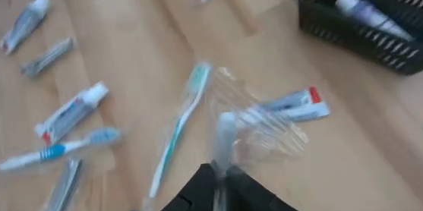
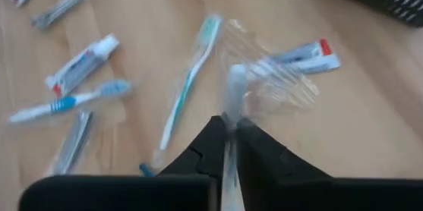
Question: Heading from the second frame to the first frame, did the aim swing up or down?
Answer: up

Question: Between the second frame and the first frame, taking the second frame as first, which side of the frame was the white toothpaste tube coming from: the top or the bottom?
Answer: the top

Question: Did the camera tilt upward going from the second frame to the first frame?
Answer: yes

